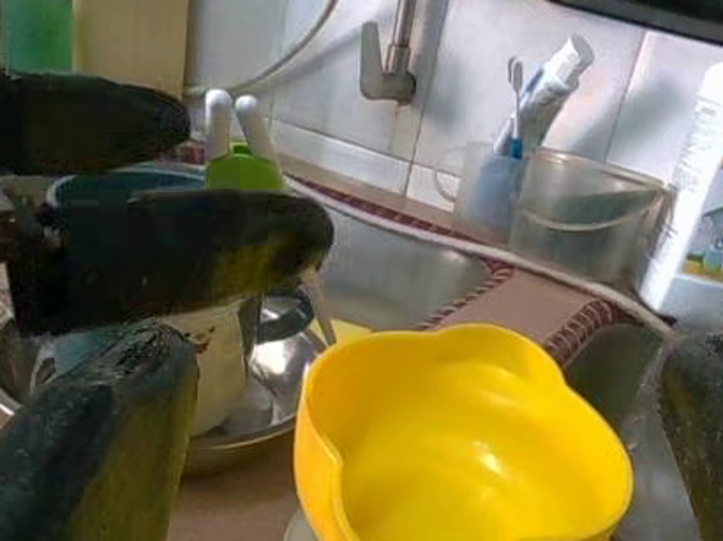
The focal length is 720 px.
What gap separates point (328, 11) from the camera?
2.381ft

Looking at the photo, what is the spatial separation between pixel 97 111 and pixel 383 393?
13.6 centimetres

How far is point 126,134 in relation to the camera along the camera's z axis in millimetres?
222

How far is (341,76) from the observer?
0.775 metres

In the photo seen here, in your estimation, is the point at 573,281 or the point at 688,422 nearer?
the point at 688,422

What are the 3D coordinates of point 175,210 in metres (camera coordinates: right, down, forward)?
(-0.036, -0.011, 0.141)

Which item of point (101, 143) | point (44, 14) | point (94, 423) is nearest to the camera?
point (94, 423)

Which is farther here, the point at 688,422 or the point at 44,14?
the point at 44,14

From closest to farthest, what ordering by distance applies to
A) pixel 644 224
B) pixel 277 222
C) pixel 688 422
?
pixel 688 422
pixel 277 222
pixel 644 224

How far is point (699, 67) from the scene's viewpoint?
0.597m

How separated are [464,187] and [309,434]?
48.6cm

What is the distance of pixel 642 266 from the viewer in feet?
1.885

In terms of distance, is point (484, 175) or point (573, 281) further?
point (484, 175)

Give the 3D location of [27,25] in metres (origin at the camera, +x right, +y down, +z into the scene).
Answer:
(-0.290, -0.212, 0.639)

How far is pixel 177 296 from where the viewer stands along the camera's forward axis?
0.145m

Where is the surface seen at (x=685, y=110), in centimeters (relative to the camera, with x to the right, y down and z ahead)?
(27.7, -13.7, 60.8)

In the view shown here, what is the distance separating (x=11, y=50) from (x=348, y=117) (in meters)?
0.325

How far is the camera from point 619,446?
0.754 feet

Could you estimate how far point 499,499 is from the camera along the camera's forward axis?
253mm

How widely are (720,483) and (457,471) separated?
0.188m

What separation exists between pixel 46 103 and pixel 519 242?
455 millimetres

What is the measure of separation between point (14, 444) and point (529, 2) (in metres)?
0.673

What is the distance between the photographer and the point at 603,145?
64.8 centimetres
